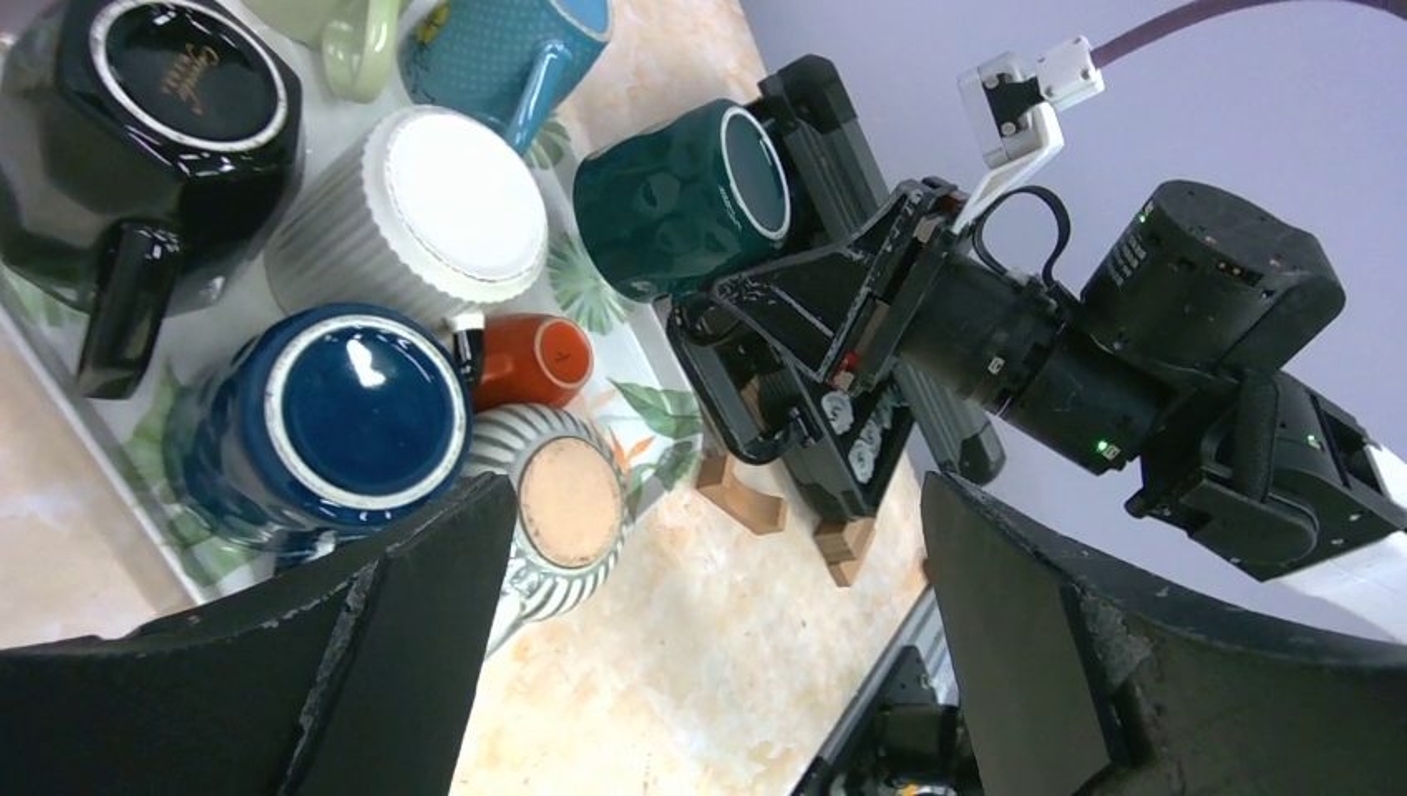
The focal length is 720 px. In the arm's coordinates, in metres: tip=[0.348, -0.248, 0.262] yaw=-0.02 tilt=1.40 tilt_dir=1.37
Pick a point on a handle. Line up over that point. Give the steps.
Handle: pixel (138, 269)
Where the gripper would land: (283, 613)
Offset right in the image ~ -0.093 m
Offset up in the image ~ 0.082 m
Image right, in the arm's axes = (cos(yaw), sin(yaw)) = (cos(-0.02), sin(-0.02)) = (1.000, -0.020)
Image up, in the arm's axes = (-sin(yaw), cos(yaw)) = (0.020, 1.000)
Move = offset right * image right + offset up * image up = -0.093 * (1.000, -0.020) + 0.082 * (0.020, 1.000) = (-0.091, 0.084) m
Target = tip + move = (0.348, -0.248) + (-0.091, 0.084) = (0.257, -0.164) m
Length of the move = sqrt((-0.091)**2 + 0.084**2) = 0.124 m
Lined up before moving (within 0.02 m)? 0.124 >= 0.02, so no
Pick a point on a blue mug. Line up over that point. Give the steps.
Blue mug: pixel (314, 446)
Where the gripper would land: (283, 613)
Offset right in the image ~ -0.033 m (measured in the arm's xy plane; from this camera angle, the point appears right of the landing spot)
Offset up in the image ~ 0.040 m
Image right, in the arm's axes = (cos(yaw), sin(yaw)) = (cos(-0.02), sin(-0.02)) = (1.000, -0.020)
Image up, in the arm's axes = (-sin(yaw), cos(yaw)) = (0.020, 1.000)
Move = offset right * image right + offset up * image up = -0.033 * (1.000, -0.020) + 0.040 * (0.020, 1.000) = (-0.032, 0.041) m
Target = tip + move = (0.348, -0.248) + (-0.032, 0.041) = (0.316, -0.207) m
Length of the move = sqrt((-0.032)**2 + 0.041**2) = 0.052 m
Lined up before moving (within 0.02 m)? 0.052 >= 0.02, so no
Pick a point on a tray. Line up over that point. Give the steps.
Tray: pixel (637, 402)
Where the gripper would land: (283, 613)
Offset right in the image ~ 0.181 m
Offset up in the image ~ 0.161 m
Image right, in the arm's axes = (cos(yaw), sin(yaw)) = (cos(-0.02), sin(-0.02)) = (1.000, -0.020)
Image up, in the arm's axes = (-sin(yaw), cos(yaw)) = (0.020, 1.000)
Move = offset right * image right + offset up * image up = 0.181 * (1.000, -0.020) + 0.161 * (0.020, 1.000) = (0.184, 0.157) m
Target = tip + move = (0.348, -0.248) + (0.184, 0.157) = (0.532, -0.091) m
Length of the move = sqrt(0.184**2 + 0.157**2) = 0.242 m
Lined up before moving (within 0.02 m)? 0.242 >= 0.02, so no
